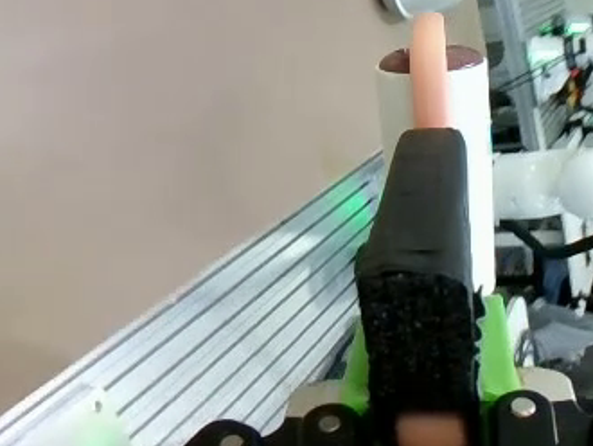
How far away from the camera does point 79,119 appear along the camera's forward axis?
41.8 cm

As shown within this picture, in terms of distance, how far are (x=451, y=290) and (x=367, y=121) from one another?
66.1cm

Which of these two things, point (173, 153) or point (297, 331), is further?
point (297, 331)

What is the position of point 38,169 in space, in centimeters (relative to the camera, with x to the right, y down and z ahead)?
(-16.5, -3.1, 39.2)

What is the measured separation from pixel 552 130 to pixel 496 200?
4.743 feet

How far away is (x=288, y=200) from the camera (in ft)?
2.019

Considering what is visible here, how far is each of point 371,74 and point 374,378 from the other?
0.687 m

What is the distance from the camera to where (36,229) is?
1.282 ft

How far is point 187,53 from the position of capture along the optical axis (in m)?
0.504

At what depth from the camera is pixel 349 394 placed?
0.392 ft

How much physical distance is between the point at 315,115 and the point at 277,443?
56.5cm

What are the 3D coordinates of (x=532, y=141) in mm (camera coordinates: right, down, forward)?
(863, -298, 2252)

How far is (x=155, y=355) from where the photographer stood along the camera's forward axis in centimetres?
65.4

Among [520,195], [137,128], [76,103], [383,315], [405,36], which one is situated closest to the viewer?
[383,315]

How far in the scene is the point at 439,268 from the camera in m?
0.100

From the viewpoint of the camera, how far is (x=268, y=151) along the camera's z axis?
0.593 meters

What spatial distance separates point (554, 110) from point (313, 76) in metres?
1.913

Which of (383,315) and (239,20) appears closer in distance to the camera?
(383,315)

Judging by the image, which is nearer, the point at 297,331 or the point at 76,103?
the point at 76,103

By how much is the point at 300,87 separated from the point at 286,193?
0.362 feet

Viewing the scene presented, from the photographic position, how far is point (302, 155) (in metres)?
0.639

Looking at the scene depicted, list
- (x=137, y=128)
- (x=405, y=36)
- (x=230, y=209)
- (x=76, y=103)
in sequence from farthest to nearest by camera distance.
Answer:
1. (x=405, y=36)
2. (x=230, y=209)
3. (x=137, y=128)
4. (x=76, y=103)

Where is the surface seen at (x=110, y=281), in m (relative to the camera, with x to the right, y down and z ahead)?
(-0.130, 0.041, 0.440)
